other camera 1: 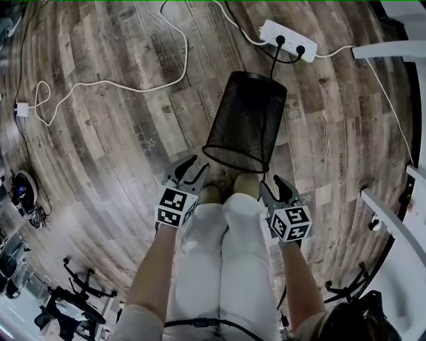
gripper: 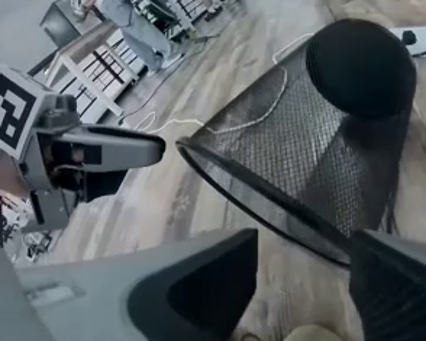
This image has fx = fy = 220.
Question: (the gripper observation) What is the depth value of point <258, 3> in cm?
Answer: 173.3cm

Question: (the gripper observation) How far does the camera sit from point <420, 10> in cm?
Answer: 31.5cm

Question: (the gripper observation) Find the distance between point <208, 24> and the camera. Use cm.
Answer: 278.4cm

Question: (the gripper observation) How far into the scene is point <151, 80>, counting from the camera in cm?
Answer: 224.5cm

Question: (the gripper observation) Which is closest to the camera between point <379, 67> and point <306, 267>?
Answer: Point <379, 67>

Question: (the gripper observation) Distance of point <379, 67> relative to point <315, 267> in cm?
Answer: 29.6cm

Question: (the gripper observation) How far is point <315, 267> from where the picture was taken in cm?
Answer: 27.8cm

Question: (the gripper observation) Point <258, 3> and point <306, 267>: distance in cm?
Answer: 228.7cm

